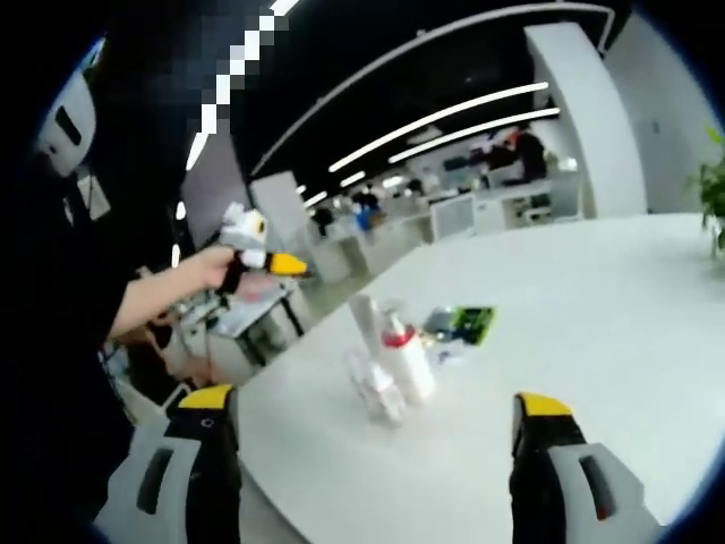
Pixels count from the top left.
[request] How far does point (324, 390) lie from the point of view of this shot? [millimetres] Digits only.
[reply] 446
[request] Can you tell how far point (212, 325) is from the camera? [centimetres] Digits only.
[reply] 81.8
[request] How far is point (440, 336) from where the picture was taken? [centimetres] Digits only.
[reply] 47.9
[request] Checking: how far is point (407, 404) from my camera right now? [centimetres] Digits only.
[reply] 33.9
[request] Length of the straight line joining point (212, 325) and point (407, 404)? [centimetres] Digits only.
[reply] 87.1
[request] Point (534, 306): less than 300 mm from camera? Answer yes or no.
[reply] No
